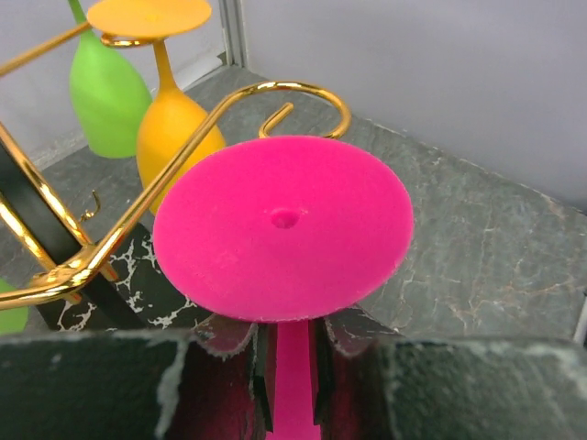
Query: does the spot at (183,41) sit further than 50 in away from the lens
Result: No
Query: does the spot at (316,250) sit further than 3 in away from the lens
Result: Yes
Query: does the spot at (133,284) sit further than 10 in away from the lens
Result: Yes
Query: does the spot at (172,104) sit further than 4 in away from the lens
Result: Yes
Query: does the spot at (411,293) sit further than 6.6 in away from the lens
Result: Yes
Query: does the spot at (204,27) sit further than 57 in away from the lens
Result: No
